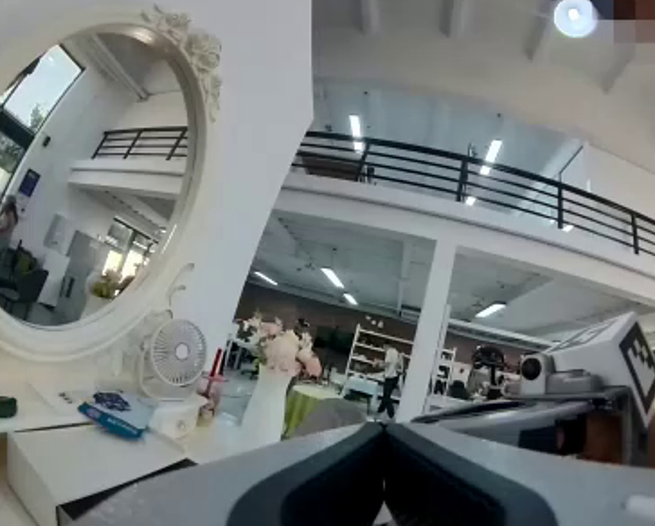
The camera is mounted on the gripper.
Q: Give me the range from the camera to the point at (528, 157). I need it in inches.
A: roughly 142.8 in
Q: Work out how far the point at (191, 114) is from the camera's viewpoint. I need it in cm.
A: roughly 61.8 cm
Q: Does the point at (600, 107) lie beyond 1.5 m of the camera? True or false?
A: true
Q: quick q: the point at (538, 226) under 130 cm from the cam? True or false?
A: false
